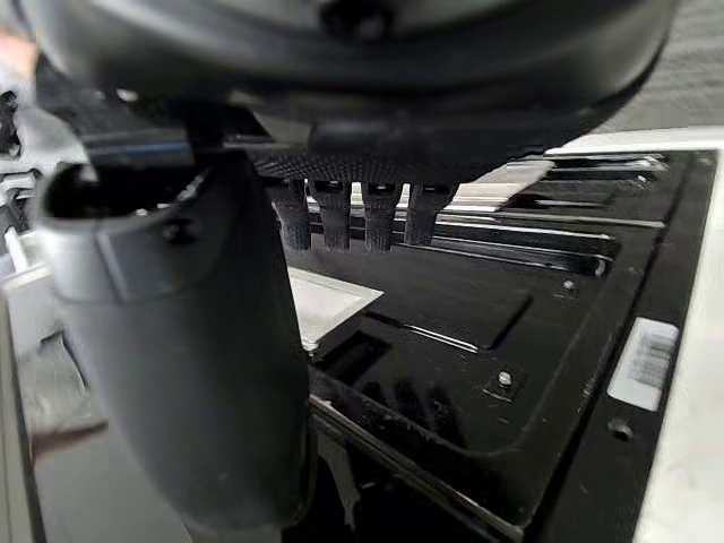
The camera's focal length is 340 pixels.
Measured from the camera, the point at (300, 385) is 0.07 m away.
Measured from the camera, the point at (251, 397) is 0.06 m away.
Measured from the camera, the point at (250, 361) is 0.06 m away.
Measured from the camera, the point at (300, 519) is 0.09 m away.
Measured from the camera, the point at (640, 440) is 0.10 m away.
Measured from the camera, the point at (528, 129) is 0.05 m away.
